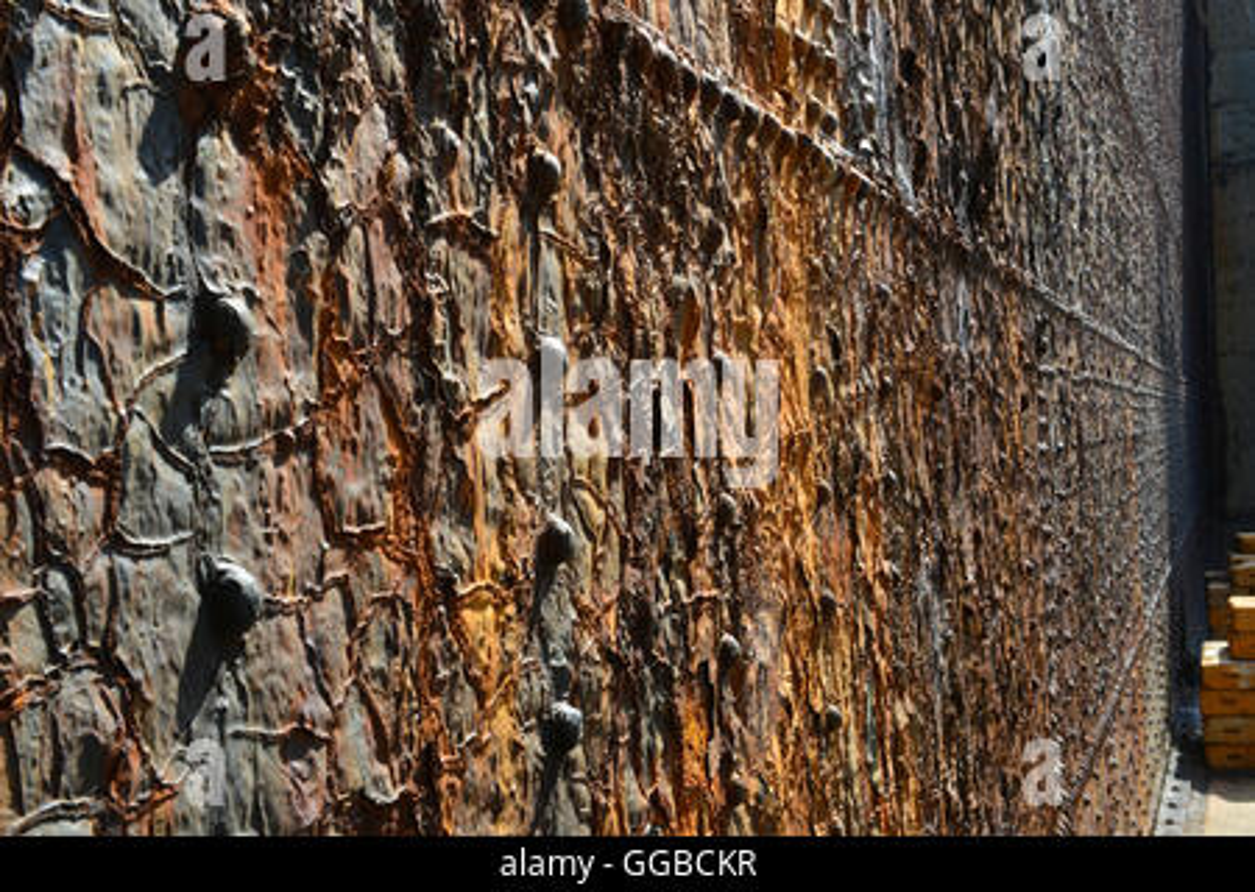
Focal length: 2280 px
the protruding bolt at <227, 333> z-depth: 99 cm
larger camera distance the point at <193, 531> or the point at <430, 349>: the point at <430, 349>
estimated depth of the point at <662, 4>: 147 cm
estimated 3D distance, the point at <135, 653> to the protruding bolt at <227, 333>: 15 cm
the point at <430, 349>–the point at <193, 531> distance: 21 cm
